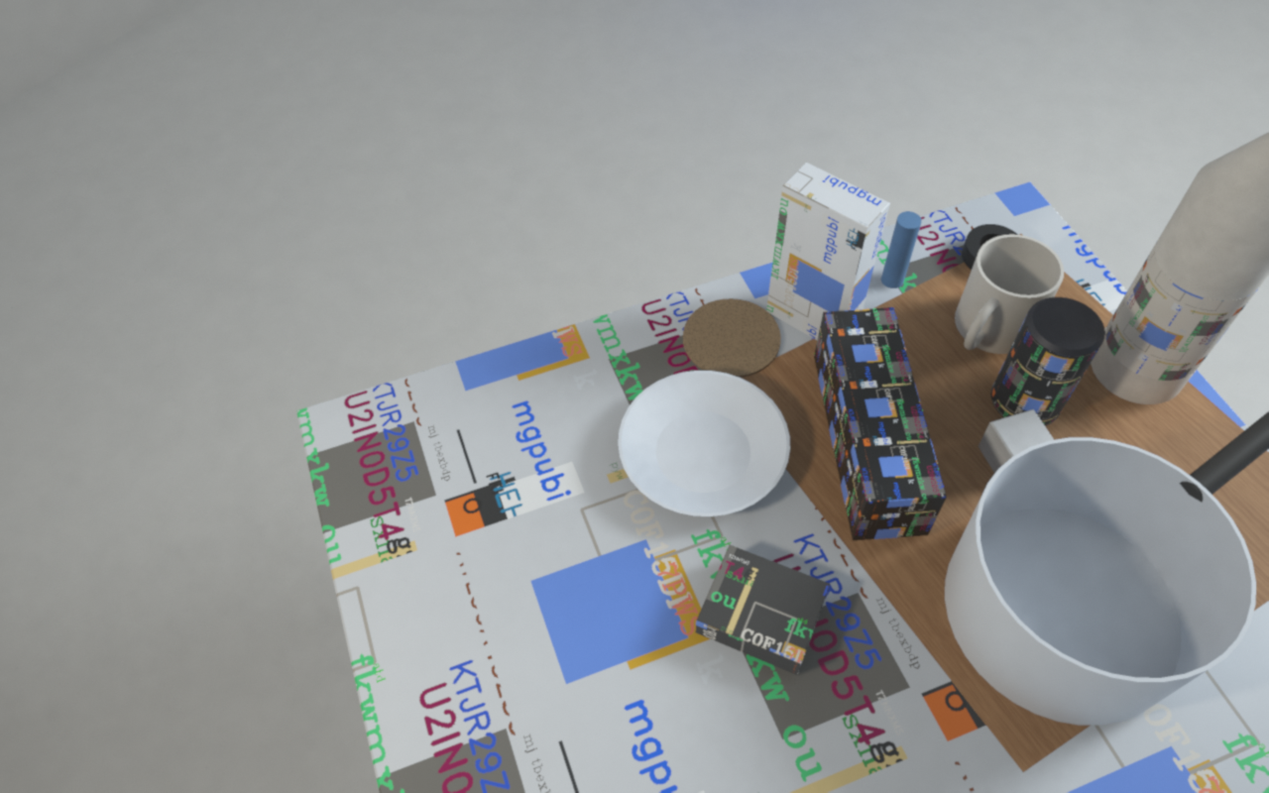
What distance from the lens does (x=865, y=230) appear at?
840mm

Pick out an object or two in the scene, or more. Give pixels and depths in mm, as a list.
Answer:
- cylinder (900, 249): 981 mm
- mug (997, 305): 921 mm

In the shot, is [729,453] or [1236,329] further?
[1236,329]

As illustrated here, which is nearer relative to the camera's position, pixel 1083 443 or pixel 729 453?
pixel 1083 443

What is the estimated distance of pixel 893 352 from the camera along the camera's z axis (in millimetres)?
892

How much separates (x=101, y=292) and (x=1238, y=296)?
2.014 metres

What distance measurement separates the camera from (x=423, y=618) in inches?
32.93

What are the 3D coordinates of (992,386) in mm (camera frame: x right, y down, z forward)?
(348, -10, 945)

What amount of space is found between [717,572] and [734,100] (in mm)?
1714

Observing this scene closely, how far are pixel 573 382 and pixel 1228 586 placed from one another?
0.586 metres

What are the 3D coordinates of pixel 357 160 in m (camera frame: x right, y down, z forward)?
(-0.633, -0.540, 2.222)

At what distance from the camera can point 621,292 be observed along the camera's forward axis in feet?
6.477

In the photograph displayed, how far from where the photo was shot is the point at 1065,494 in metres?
0.850

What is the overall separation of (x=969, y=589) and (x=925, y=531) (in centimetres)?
10.3

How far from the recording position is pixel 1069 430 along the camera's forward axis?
923 millimetres

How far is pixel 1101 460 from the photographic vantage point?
801mm

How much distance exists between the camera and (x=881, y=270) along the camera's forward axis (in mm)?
1045

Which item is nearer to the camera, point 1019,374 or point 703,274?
point 1019,374
